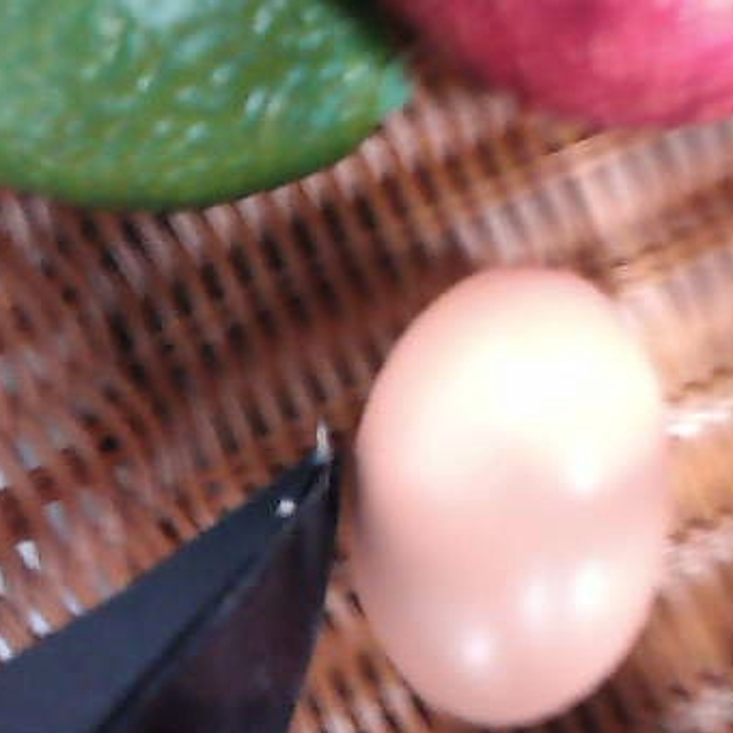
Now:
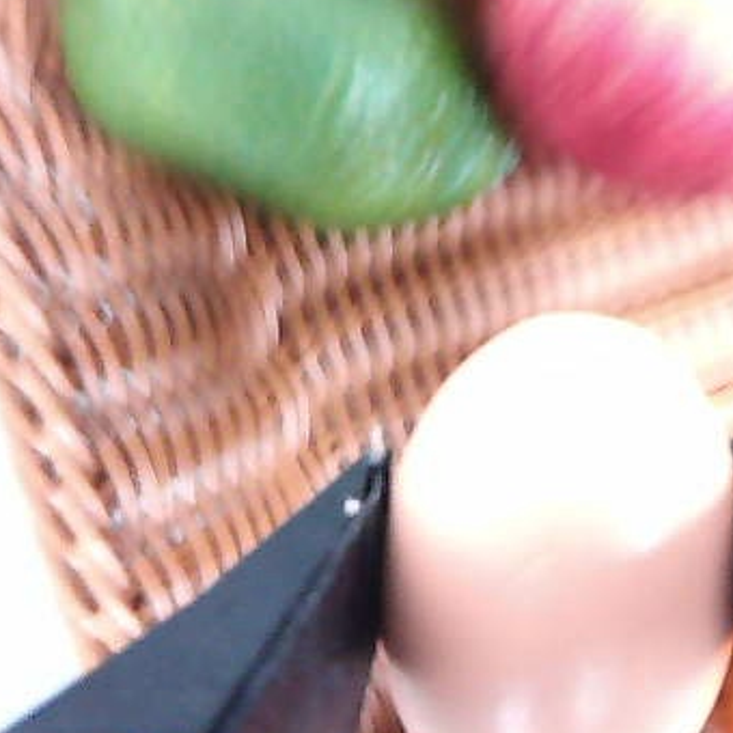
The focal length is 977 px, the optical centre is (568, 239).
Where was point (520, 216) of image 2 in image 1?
[434, 161]
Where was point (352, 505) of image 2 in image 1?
on the gripper
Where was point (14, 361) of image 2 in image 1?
out of view
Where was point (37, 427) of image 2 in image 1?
out of view
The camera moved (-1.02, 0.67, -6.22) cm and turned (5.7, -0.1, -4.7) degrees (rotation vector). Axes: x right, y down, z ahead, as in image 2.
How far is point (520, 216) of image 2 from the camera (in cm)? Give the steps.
In image 1: (434, 161)
Lens distortion: small
Without the rotation = (434, 161) rotated by (-5.7, 0.1, 4.7) degrees = (439, 248)
Disparity in x = 439 - 520 = -81 px
Pixels from centre = 439 - 568 = -129 px
Depth = (focal length · move right - pixels from centre · move ahead) / disparity = (977 · (-1.02) - (-129) · (-6.22)) / (-81) = (-996.54 - 802.38) / (-81) = -1798.92 / (-81) = 22.2 cm
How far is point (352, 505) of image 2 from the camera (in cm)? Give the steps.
In image 1: it moves with the camera, so can't triangulate
Estimated depth ≈ 10.6 cm
